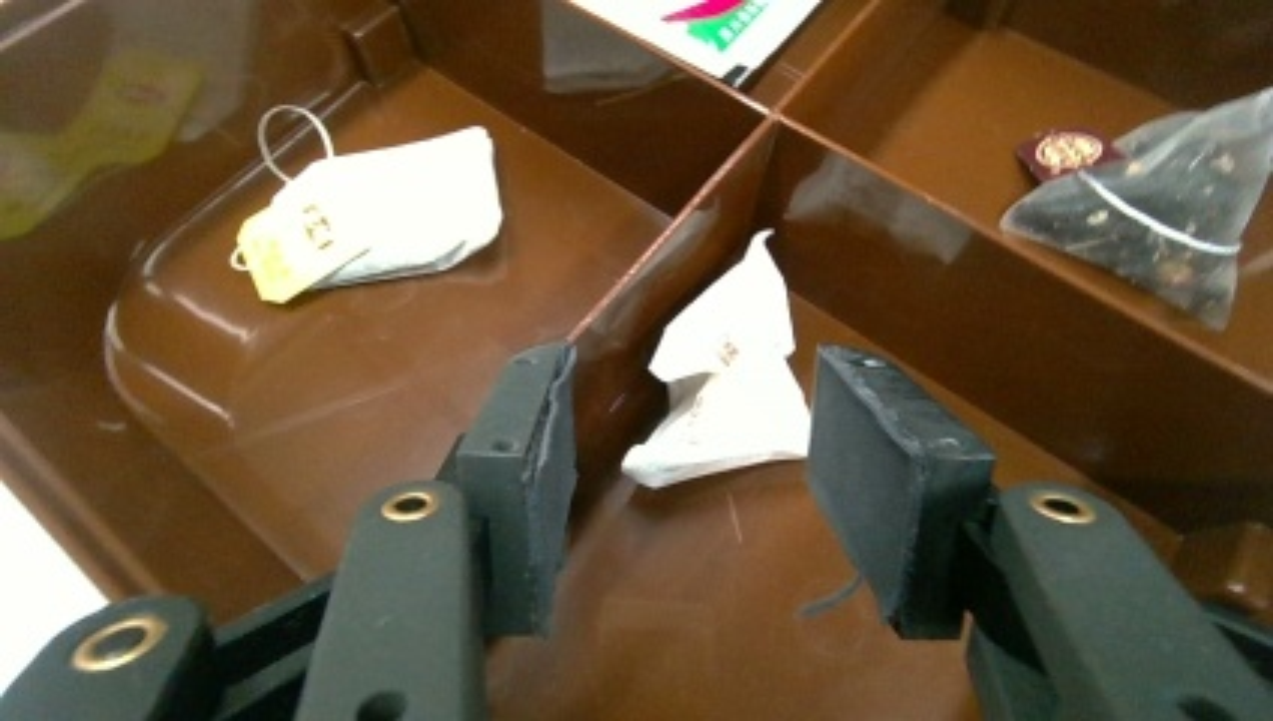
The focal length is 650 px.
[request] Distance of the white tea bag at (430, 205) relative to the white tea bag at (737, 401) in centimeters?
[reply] About 9.1 centimetres
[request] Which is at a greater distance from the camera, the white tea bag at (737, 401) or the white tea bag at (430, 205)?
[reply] The white tea bag at (430, 205)
